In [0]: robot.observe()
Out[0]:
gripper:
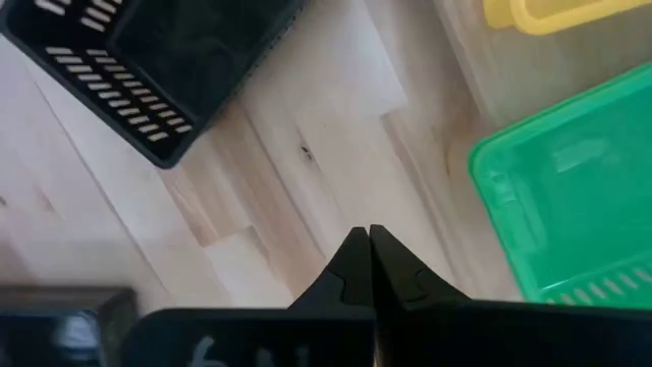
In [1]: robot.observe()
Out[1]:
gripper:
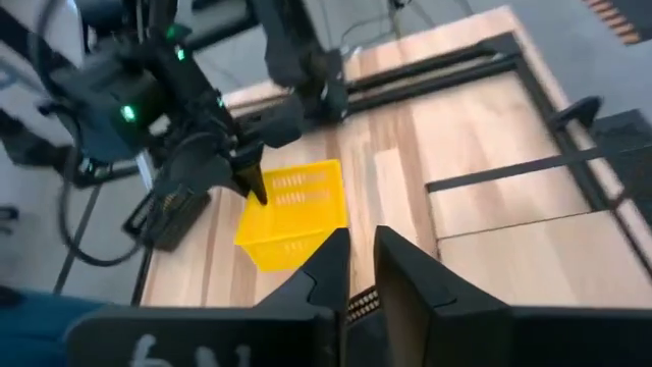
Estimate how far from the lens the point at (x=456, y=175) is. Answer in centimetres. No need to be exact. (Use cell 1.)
52 cm.
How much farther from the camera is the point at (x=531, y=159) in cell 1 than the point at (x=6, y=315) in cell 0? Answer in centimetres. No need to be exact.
24 cm.
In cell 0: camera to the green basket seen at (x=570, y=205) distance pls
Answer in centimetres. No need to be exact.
21 cm.
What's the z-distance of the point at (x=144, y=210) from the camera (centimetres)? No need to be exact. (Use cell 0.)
24 cm.
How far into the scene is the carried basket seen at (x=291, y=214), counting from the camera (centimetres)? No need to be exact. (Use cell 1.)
45 cm.
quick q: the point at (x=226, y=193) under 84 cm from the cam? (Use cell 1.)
Yes.
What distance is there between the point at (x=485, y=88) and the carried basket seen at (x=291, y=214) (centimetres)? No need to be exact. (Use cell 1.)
41 cm.
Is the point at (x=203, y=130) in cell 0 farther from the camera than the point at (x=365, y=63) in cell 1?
No.
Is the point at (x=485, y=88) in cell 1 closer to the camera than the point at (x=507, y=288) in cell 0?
No.
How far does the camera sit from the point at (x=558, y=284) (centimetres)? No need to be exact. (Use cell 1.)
36 cm.
